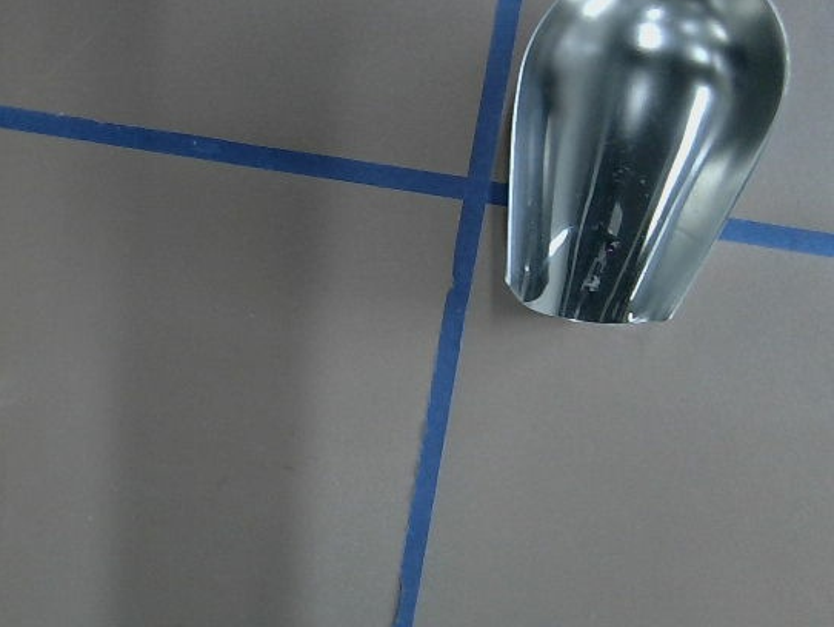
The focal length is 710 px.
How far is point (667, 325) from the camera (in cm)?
31.0
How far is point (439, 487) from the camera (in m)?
0.32
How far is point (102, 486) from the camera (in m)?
0.33
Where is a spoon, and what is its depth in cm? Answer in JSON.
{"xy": [654, 68], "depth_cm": 27.2}
